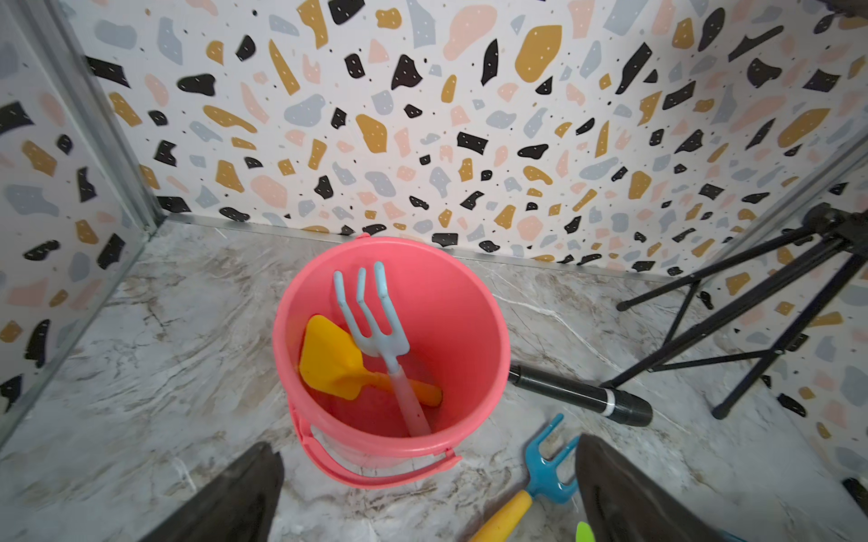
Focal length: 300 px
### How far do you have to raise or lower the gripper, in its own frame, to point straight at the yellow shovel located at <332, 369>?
The gripper's vertical error to the yellow shovel located at <332, 369>, expressed in its own frame, is 133 mm down.

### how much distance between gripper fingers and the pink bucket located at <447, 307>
About 271 mm from the pink bucket located at <447, 307>.

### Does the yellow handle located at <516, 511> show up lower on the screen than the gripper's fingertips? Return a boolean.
True.

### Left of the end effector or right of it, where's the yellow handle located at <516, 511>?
I'm going with right.

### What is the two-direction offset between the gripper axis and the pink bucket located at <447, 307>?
To center the pink bucket located at <447, 307> on the tool axis, the gripper moves 23 mm to the right and 103 mm down.

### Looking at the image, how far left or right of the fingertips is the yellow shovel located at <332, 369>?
Maybe 101 mm to the left.

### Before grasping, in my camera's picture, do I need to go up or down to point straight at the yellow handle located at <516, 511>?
Go down to aim at the yellow handle located at <516, 511>.

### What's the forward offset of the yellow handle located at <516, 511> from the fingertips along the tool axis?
137 mm forward.

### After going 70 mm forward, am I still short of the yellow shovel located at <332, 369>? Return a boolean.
True

